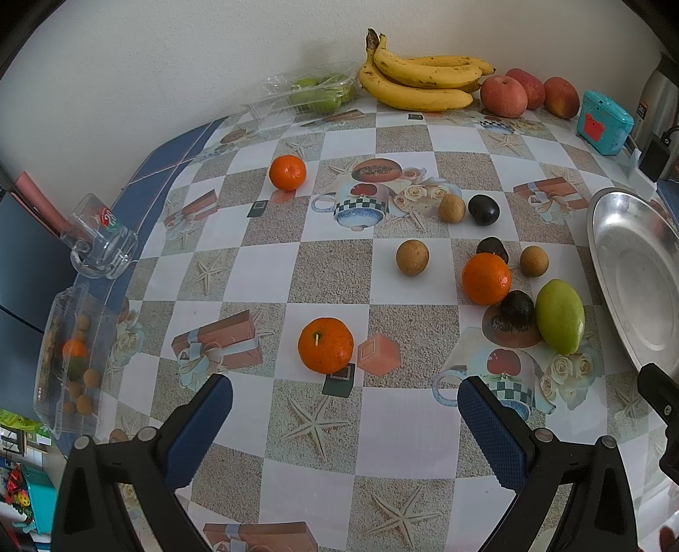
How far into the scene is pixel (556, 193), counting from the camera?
roughly 21.8 centimetres
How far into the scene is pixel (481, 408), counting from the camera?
roughly 7.8 centimetres
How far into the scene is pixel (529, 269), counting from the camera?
roughly 17.5 centimetres
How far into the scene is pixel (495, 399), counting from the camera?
roughly 7.7 centimetres
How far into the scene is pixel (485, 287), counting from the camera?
roughly 16.4 centimetres
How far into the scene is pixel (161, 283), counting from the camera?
roughly 27.1 centimetres
